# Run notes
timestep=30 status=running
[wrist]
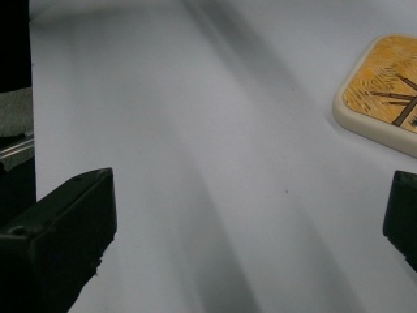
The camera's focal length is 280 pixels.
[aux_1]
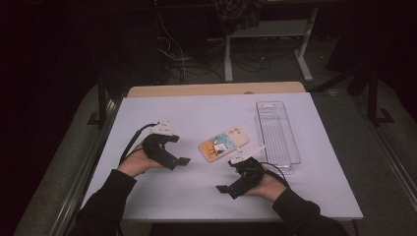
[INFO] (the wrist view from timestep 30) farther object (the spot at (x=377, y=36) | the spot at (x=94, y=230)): the spot at (x=377, y=36)
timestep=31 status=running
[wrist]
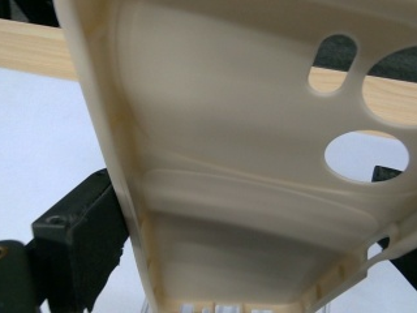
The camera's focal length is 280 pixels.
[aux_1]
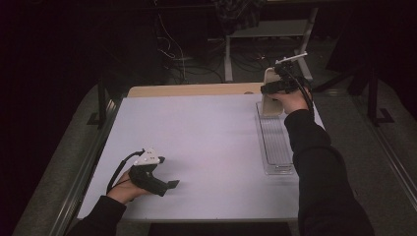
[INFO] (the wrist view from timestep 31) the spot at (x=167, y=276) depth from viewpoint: 13 centimeters
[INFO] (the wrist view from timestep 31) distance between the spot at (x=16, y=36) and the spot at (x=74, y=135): 20 centimeters
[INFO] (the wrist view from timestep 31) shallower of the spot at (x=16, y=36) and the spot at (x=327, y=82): the spot at (x=327, y=82)
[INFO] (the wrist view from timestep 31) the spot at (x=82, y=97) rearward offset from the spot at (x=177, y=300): 16 centimeters
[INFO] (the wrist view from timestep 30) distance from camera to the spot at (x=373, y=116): 14 centimeters
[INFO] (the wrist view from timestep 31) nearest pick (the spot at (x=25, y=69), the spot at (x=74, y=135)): the spot at (x=74, y=135)
